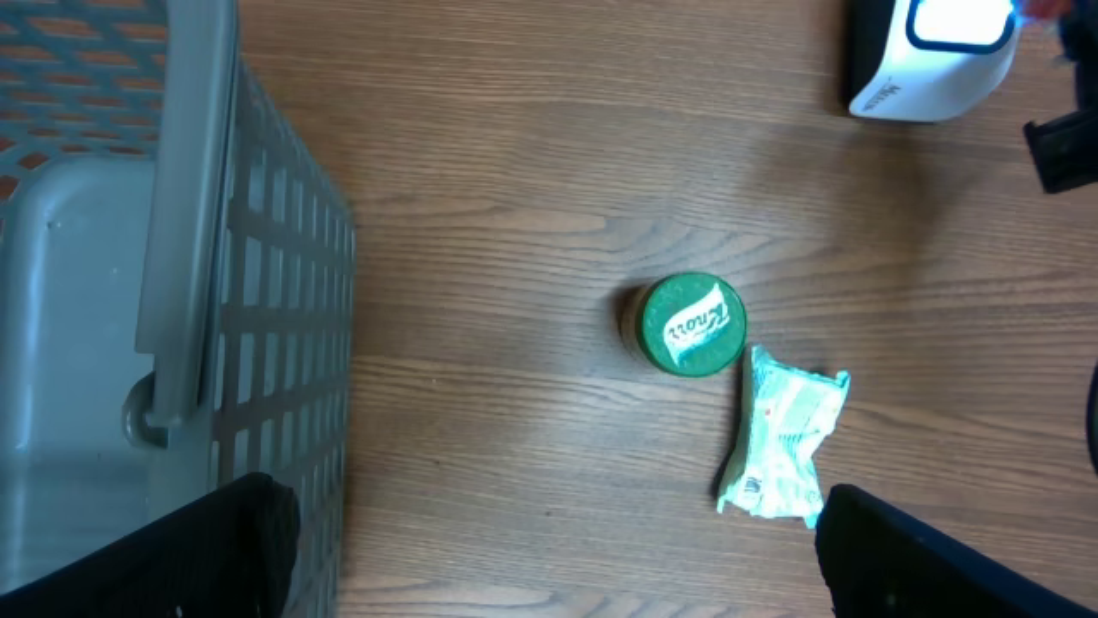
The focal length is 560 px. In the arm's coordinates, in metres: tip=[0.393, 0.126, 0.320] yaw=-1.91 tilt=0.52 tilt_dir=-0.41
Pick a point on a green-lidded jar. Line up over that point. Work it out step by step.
Green-lidded jar: at (683, 318)
Where the gripper would land: (529, 382)
Offset right in the picture ≈ 0.090 m
Offset up in the picture ≈ 0.045 m
Picture right, in the arm's axes = (cos(yaw), sin(yaw)) = (cos(-1.91), sin(-1.91)) = (-0.333, -0.943)
Picture up, in the arm's axes = (-sin(yaw), cos(yaw)) = (0.943, -0.333)
Move = offset right * picture right + offset up * picture up = 0.090 * (-0.333, -0.943) + 0.045 * (0.943, -0.333) = (0.012, -0.100) m
Goal = tip + move = (0.393, 0.126) + (0.012, -0.100) = (0.405, 0.026) m
Length of the move = sqrt(0.012^2 + (-0.100)^2) = 0.101 m
Already lined up (within 0.02 m)? 0.101 >= 0.02, so no
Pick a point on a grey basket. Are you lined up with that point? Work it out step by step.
Grey basket: at (177, 230)
Where the gripper would land: (529, 382)
Offset right in the picture ≈ -0.097 m
Offset up in the picture ≈ 0.057 m
Picture right, in the arm's axes = (cos(yaw), sin(yaw)) = (cos(-1.91), sin(-1.91)) = (-0.333, -0.943)
Picture up, in the arm's axes = (-sin(yaw), cos(yaw)) = (0.943, -0.333)
Move = offset right * picture right + offset up * picture up = -0.097 * (-0.333, -0.943) + 0.057 * (0.943, -0.333) = (0.086, 0.072) m
Goal = tip + move = (0.393, 0.126) + (0.086, 0.072) = (0.479, 0.198) m
Length of the move = sqrt(0.086^2 + 0.072^2) = 0.112 m
Lined up (within 0.02 m)? 0.112 >= 0.02, so no
